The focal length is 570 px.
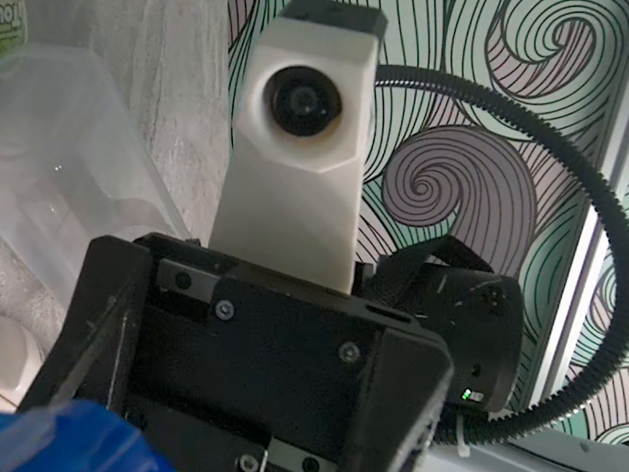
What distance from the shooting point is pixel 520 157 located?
726mm

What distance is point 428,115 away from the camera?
0.714 m

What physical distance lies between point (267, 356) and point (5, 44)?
181mm

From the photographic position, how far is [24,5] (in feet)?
0.799

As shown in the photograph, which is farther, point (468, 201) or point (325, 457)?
point (468, 201)

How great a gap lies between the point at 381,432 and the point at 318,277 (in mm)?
54

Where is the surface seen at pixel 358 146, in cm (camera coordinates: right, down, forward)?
(1.1, -2.4, 17.0)

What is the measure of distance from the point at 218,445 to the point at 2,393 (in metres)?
0.146

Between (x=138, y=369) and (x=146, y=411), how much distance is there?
0.040 ft

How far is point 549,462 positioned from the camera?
34.7 centimetres

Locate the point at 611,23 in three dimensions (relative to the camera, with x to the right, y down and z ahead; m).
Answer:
(0.285, -0.200, 0.655)

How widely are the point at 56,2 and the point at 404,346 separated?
0.797 ft

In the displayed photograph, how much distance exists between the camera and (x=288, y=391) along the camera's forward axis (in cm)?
17.1

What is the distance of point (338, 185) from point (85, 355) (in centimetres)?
8.7

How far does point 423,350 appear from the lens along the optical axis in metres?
0.163

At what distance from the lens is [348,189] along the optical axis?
178mm

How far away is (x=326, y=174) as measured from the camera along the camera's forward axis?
0.577 ft

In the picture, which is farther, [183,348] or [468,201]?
[468,201]

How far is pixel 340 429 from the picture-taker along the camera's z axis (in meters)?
0.173

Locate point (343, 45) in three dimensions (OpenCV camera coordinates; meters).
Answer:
(0.006, -0.047, 0.158)
